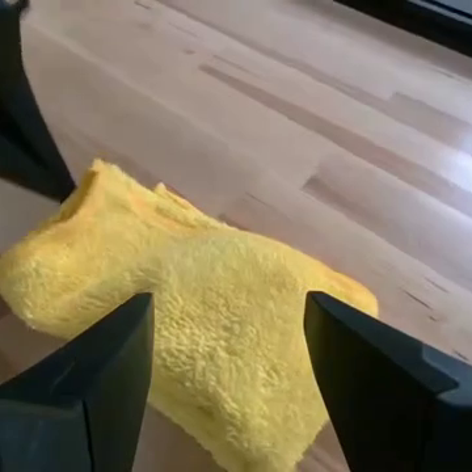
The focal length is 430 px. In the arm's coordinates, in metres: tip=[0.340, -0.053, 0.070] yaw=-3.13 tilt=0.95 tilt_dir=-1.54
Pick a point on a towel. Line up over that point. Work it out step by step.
Towel: at (126, 243)
Spot straight below the gripper: (227, 357)
Error right in the image ≈ -0.038 m
Error up in the image ≈ 0.047 m
Image right, in the arm's axes = (cos(yaw), sin(yaw)) = (cos(-3.13), sin(-3.13)) = (-1.000, -0.012)
Image up, in the arm's axes = (-sin(yaw), cos(yaw)) = (0.012, -1.000)
Move = error right × image right + error up × image up = -0.038 × (-1.000, -0.012) + 0.047 × (0.012, -1.000) = (0.039, -0.047) m
Target = tip + move = (0.340, -0.053) + (0.039, -0.047) = (0.379, -0.100) m
Length of the move = √(0.039² + (-0.047)²) = 0.061 m
Lined up before moving (within 0.02 m)? 0.061 ≥ 0.02, so no
